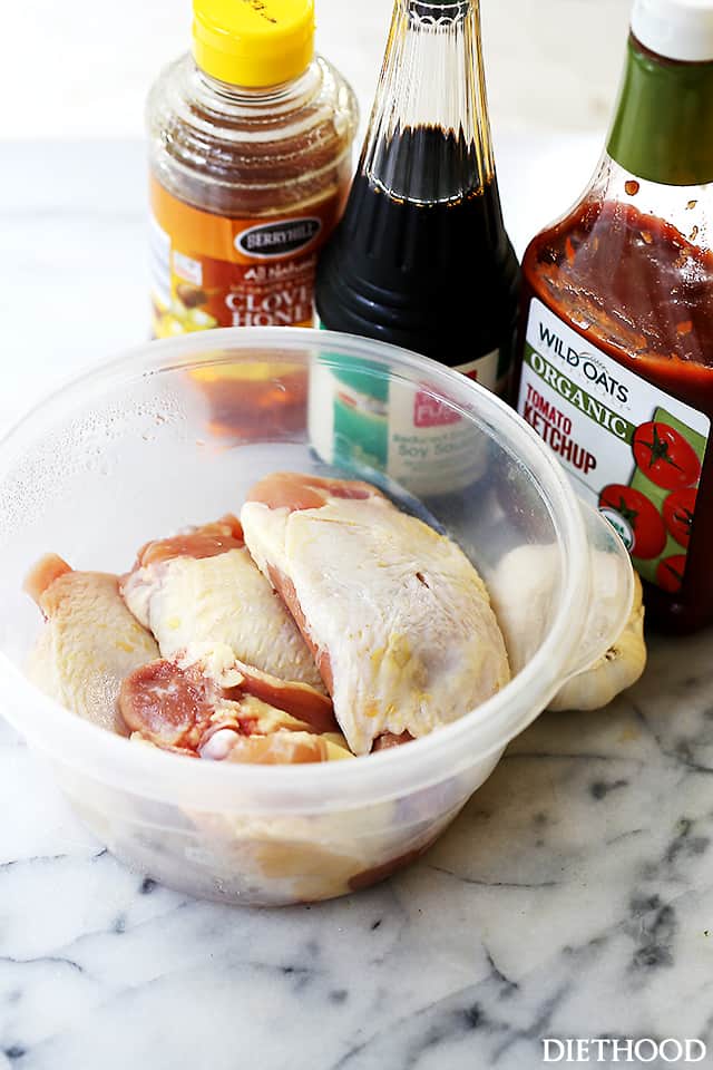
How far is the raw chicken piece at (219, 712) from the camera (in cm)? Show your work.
Edge pixels: (117, 703), (343, 741)
True size ≈ 6.4 cm
Size in the image = √((343 − 117)² + (741 − 703)²) = 229 px
Focal length ≈ 2040 px
Distance = focal length × true size / size in the image = 2040 × 6.4 / 229 = 57.0 cm
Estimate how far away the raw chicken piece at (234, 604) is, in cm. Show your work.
Edge pixels: (223, 519), (321, 692)
True size ≈ 5.9 cm
Size in the image = √((321 − 223)² + (692 − 519)²) = 199 px
Distance = focal length × true size / size in the image = 2040 × 5.9 / 199 = 60.5 cm
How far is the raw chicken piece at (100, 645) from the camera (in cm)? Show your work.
Edge pixels: (100, 572), (100, 727)
True size ≈ 4.6 cm
Size in the image = 727 − 572 = 155 px
Distance = focal length × true size / size in the image = 2040 × 4.6 / 155 = 60.5 cm
